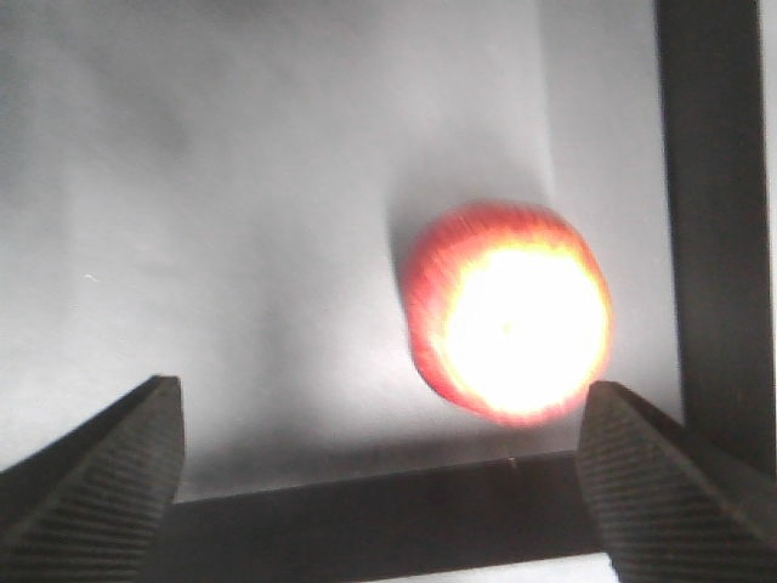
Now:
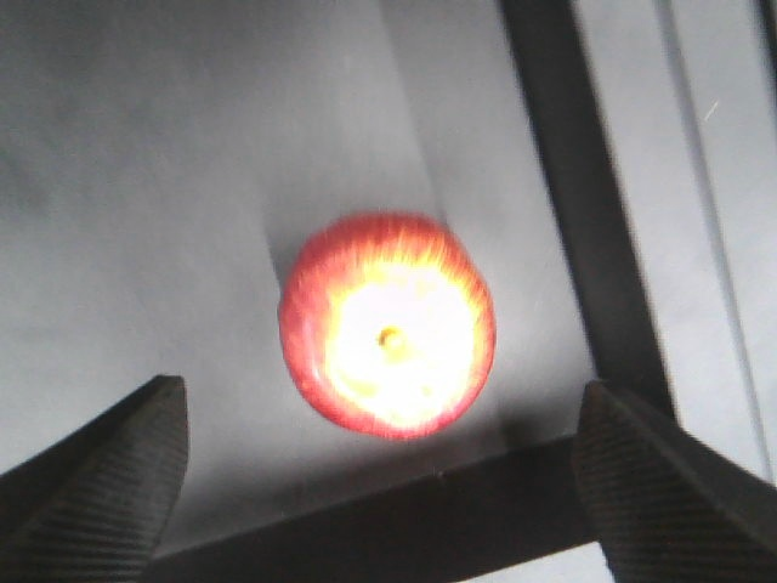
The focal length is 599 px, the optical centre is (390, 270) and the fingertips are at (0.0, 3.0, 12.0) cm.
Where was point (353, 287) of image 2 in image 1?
[486, 270]
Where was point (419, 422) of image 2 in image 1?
[527, 409]
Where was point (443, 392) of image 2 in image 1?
[556, 386]
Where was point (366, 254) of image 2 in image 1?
[503, 239]
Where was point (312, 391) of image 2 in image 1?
[429, 363]
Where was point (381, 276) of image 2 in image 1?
[516, 262]
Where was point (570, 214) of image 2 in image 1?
[688, 225]
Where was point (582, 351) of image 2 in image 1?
[671, 363]
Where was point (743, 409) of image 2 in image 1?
out of view
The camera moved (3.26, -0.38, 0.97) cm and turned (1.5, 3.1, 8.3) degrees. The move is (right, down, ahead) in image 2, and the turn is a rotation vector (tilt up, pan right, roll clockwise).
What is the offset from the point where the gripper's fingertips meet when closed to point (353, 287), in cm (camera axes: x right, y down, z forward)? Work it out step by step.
Match in image 1: (486, 270)
Lens distortion: small
Corrected for the turn = (486, 270) rotated by (-1.5, -3.1, -8.3) degrees = (453, 274)
Shift in x = 453 − 353 = 100 px
Pixels from centre = 453 − 390 = 63 px
Depth = (focal length × move right − pixels from centre × move ahead) ÷ shift = (599 × 3.26 − 63 × 0.97) ÷ 100 = (1952.74 − 61.11) ÷ 100 = 1891.63 ÷ 100 = 18.9 cm
Right of the camera = (x − centre x) × depth ÷ focal length = (353 − 390) × 18.9 ÷ 599 = -1.2 cm
Down from the camera = (y − centre y) × depth ÷ focal length = (287 − 270) × 18.9 ÷ 599 = 0.5 cm
From the fingertips = (right, down, depth) − fingertips = (-1.2, 0.5, 18.9) − (0.0, 3.0, 12.0) = (-1.2, -2.5, 6.9) cm
Between the fingers? no
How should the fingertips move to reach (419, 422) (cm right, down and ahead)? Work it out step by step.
Match in image 1: (527, 409)
Lens distortion: small
Corrected for the turn = (527, 409) rotated by (-1.5, -3.1, -8.3) degrees = (514, 405)
Shift in x = 514 − 419 = 95 px
Pixels from centre = 514 − 390 = 124 px
Depth = (focal length × move right − pixels from centre × move ahead) ÷ shift = (599 × 3.26 − 124 × 0.97) ÷ 95 = (1952.74 − 120.28) ÷ 95 = 1832.46 ÷ 95 = 19.3 cm
Right of the camera = (x − centre x) × depth ÷ focal length = (419 − 390) × 19.3 ÷ 599 = 0.9 cm
Down from the camera = (y − centre y) × depth ÷ focal length = (422 − 270) × 19.3 ÷ 599 = 4.9 cm
From the fingertips = (right, down, depth) − fingertips = (0.9, 4.9, 19.3) − (0.0, 3.0, 12.0) = (0.9, 1.9, 7.3) cm
Between the fingers? no
